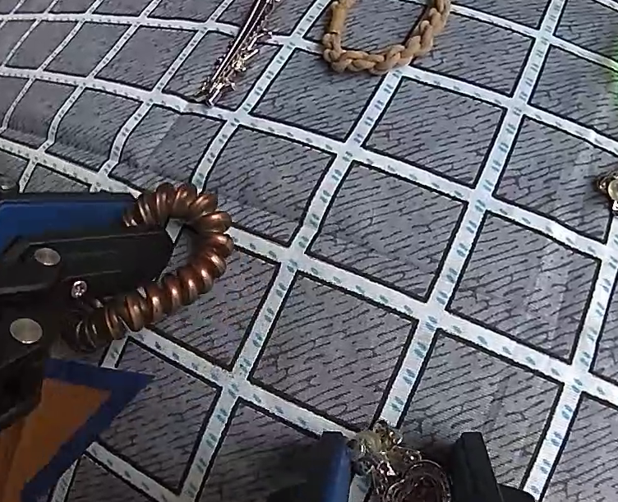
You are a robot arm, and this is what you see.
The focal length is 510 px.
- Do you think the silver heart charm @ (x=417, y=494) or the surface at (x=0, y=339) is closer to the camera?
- The surface at (x=0, y=339).
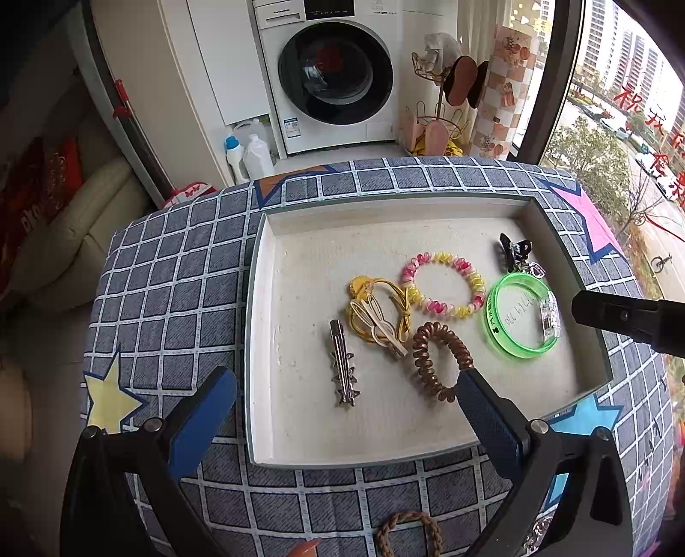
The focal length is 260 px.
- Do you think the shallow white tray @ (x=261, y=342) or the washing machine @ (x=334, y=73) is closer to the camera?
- The shallow white tray.
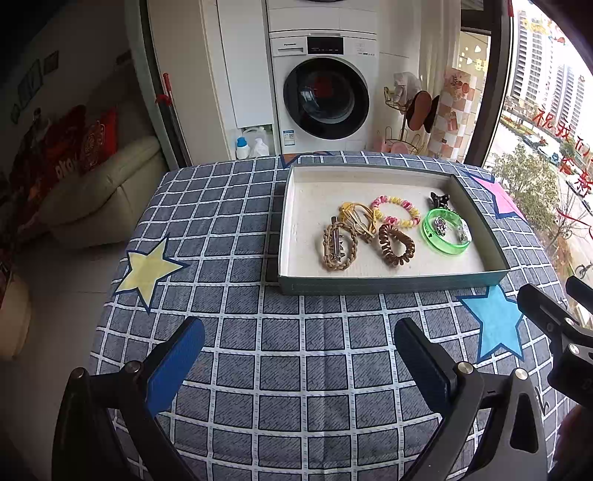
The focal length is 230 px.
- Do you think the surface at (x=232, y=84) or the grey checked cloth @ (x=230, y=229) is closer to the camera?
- The grey checked cloth @ (x=230, y=229).
